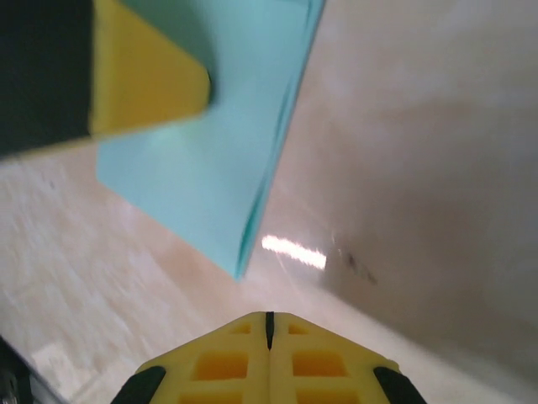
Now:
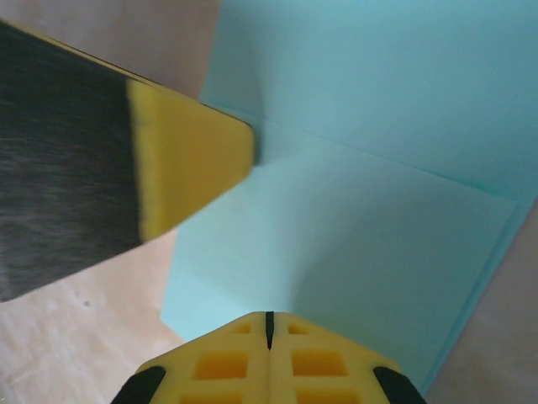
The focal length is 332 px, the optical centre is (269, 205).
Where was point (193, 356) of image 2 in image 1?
on the gripper
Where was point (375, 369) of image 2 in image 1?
on the gripper
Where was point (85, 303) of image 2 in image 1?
[50, 184]
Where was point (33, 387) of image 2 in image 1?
[18, 283]
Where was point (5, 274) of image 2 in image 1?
out of view
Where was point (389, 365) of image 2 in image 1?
on the gripper
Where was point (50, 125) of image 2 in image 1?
out of view
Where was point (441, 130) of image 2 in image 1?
out of view
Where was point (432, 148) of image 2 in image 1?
out of view
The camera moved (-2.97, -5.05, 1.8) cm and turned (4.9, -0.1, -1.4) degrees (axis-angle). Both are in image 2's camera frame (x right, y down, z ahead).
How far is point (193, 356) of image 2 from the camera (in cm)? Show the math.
Match in image 1: it moves with the camera, so can't triangulate
Estimated depth ≈ 6.8 cm
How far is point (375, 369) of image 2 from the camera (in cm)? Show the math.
Match in image 1: it moves with the camera, so can't triangulate
Estimated depth ≈ 6.2 cm
